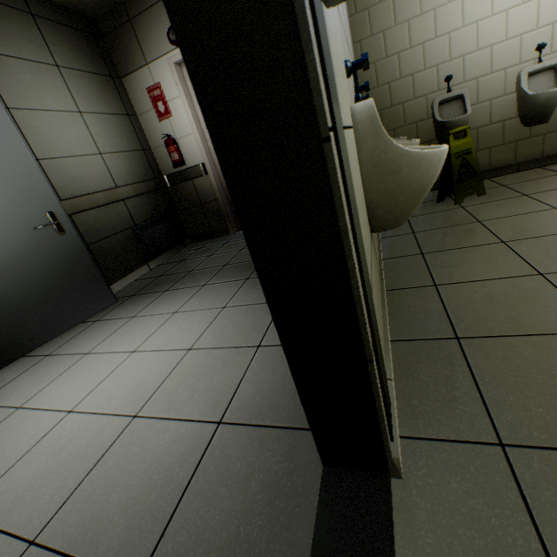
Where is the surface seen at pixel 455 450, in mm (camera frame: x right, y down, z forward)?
(542, 526, 853)

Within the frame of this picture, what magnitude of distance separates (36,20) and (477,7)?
15.5 feet

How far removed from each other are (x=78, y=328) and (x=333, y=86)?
3.14m

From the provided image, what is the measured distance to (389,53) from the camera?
315 cm

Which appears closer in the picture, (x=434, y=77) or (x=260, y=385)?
(x=260, y=385)

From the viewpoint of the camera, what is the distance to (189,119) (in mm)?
4074

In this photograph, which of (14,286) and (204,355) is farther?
(14,286)

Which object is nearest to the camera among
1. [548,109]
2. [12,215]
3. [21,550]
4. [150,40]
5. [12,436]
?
[21,550]

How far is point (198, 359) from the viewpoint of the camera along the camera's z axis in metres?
1.68

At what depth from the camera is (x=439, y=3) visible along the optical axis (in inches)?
113

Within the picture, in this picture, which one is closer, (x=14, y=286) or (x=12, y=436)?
(x=12, y=436)

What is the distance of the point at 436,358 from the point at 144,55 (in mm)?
5049

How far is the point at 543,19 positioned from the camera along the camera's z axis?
2.72 metres

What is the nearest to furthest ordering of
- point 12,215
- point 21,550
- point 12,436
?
point 21,550 < point 12,436 < point 12,215

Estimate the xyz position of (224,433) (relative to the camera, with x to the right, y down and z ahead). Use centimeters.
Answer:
(-22, 64, 114)

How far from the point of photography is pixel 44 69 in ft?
10.2

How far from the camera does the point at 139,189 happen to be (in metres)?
4.07

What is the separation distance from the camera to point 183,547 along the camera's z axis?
824 millimetres

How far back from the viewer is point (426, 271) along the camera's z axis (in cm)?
184

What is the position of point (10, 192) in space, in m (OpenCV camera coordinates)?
(-2.26, -0.73, 2.36)

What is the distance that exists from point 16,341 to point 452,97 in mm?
4957

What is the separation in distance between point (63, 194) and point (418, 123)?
421 centimetres

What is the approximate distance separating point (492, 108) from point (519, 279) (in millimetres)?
2731
